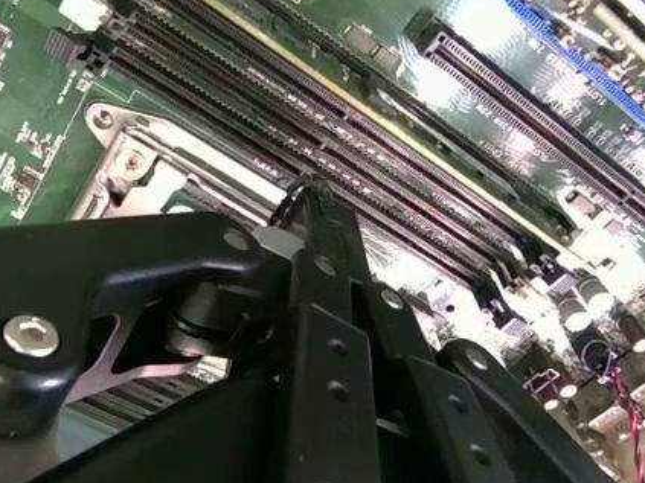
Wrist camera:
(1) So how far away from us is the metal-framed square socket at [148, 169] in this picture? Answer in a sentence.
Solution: The metal-framed square socket at [148, 169] sits about 6.6 inches away.
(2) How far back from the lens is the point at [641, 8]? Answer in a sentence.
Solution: The point at [641, 8] sits about 3.6 inches away.
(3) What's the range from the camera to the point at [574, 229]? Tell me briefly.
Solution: Roughly 6.9 inches from the viewpoint.
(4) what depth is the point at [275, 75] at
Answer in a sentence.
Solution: It's about 6.2 inches away.
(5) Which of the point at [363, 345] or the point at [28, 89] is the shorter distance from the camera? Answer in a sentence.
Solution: The closer one is the point at [363, 345].
